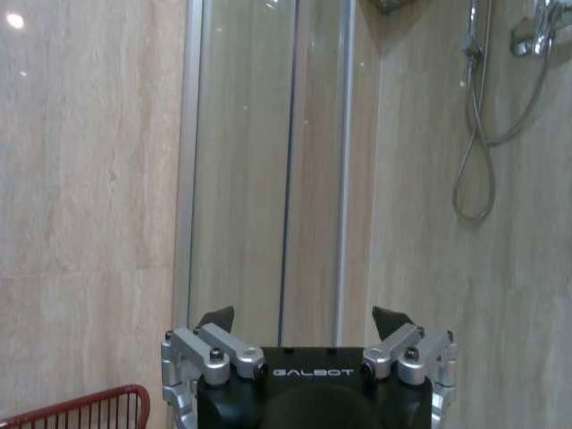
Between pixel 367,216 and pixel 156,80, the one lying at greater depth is pixel 367,216.
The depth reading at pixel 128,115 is 65.0 centimetres.
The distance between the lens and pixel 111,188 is 63.6 centimetres.
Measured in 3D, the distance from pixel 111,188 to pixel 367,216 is 96.2 centimetres.
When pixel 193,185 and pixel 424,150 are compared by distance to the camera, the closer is pixel 193,185.
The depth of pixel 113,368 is 66.0 centimetres.
